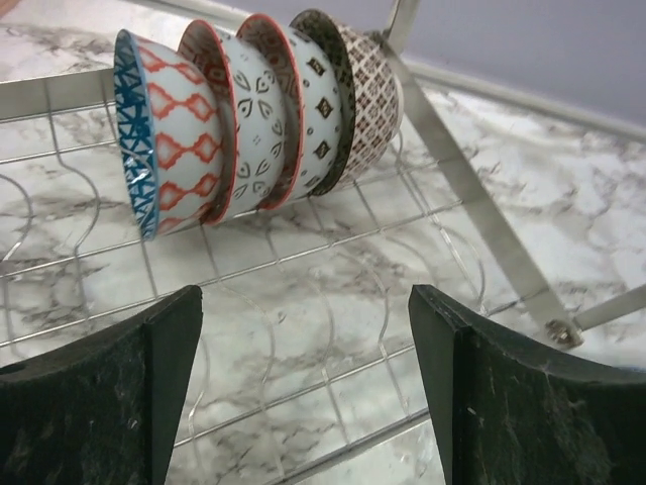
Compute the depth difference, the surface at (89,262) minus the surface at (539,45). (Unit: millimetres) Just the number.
-123

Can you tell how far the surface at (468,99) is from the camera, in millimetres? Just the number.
426

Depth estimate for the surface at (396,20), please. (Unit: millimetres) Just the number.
326

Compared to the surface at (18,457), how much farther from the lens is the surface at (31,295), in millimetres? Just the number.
208

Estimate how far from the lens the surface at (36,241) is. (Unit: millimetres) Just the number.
285

